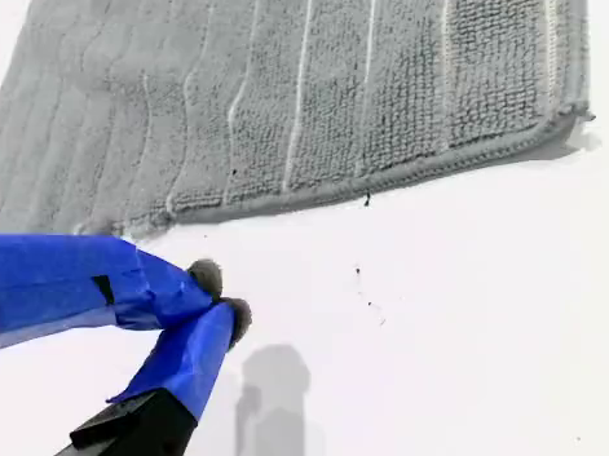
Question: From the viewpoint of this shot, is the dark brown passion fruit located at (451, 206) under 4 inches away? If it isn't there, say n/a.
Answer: n/a

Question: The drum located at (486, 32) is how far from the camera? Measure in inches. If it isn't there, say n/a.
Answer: n/a

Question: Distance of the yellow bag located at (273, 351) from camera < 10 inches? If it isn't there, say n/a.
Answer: n/a

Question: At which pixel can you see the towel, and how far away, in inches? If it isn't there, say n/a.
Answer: (283, 69), 8.1 inches

